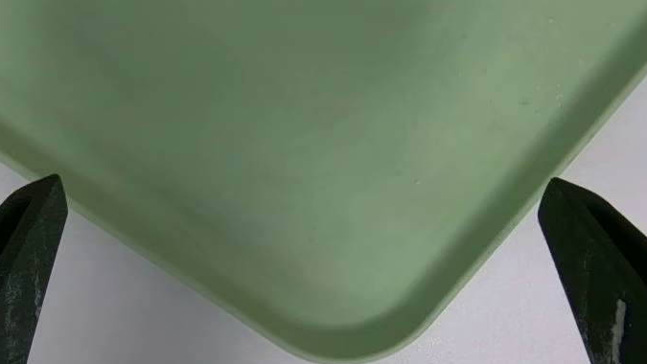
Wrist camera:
depth of the surface at (496, 257)
[1] 0.222 metres
[2] 0.439 metres
[3] 0.867 metres
Answer: 1
Could you estimate how far the surface at (56, 102) is from the camera?
[1] 0.187 metres
[2] 0.090 metres
Answer: 1
Guess how far the surface at (195, 181) is from the lens.
[1] 0.285 metres
[2] 0.138 metres
[3] 0.409 metres
[4] 0.199 metres
Answer: 4
